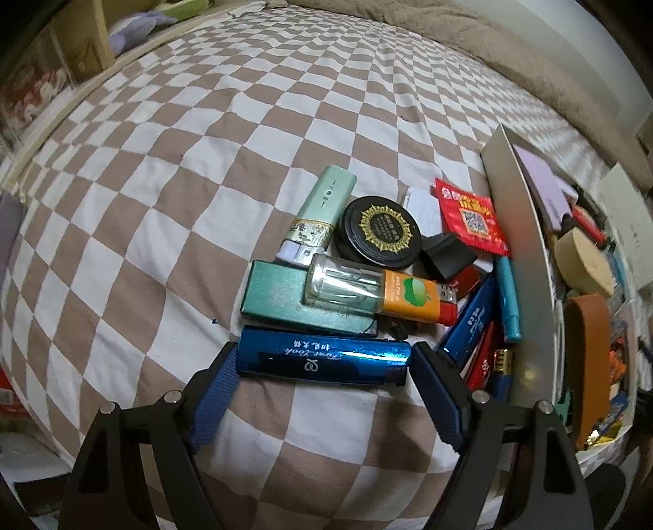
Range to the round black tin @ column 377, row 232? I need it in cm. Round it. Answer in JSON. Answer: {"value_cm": 13}
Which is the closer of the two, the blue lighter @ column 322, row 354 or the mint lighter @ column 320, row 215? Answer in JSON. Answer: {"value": "blue lighter"}
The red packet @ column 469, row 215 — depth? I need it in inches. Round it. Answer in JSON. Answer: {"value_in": 6}
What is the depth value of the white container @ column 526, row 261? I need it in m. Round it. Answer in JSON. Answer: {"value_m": 0.13}
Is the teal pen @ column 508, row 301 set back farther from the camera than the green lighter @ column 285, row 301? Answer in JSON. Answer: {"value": true}
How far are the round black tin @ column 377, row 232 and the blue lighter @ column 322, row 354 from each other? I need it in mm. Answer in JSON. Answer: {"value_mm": 71}
